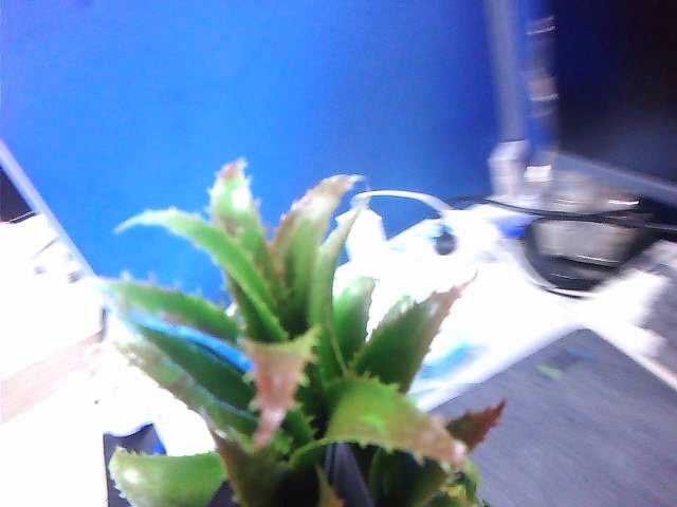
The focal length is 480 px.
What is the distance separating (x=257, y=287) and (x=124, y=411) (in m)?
0.960

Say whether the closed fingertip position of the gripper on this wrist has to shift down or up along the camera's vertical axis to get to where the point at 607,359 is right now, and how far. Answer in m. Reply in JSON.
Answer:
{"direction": "down", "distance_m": 0.056}

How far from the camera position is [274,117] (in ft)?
1.788

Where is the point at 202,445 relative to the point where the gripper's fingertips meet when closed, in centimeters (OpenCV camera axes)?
(-13.6, 16.1, 39.9)

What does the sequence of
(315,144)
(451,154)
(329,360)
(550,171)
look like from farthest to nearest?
1. (451,154)
2. (315,144)
3. (550,171)
4. (329,360)

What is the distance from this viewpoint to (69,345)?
1992 millimetres

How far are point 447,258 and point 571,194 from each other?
156 millimetres

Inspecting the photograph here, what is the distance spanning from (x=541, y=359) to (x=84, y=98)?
0.490 m

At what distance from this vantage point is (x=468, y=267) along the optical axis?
60.2 centimetres

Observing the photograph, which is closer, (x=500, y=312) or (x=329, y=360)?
(x=329, y=360)

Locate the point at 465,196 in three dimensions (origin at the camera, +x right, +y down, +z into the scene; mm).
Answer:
(179, -81, 708)

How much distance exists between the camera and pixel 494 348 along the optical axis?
0.499m

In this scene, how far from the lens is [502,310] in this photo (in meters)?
0.542

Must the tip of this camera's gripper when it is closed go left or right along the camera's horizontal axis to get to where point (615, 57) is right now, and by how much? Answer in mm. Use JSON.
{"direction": "right", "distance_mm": 201}

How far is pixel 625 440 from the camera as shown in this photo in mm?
360

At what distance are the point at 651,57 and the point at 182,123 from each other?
0.417 m

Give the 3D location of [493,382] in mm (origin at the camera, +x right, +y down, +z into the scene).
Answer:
(135, 119, 438)

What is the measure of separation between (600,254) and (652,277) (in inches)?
2.13

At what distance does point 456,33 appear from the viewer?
0.604 meters

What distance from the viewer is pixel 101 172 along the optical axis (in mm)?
490

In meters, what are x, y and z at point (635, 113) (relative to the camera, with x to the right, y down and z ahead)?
(0.211, -0.100, 0.350)

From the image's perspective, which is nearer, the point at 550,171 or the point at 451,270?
the point at 550,171

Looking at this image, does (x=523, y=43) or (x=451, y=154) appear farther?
(x=451, y=154)

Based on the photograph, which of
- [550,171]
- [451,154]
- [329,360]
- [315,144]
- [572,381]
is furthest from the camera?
[451,154]

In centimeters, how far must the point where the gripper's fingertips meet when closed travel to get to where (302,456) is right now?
1.4

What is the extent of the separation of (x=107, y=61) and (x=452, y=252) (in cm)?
42.1

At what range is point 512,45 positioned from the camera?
627mm
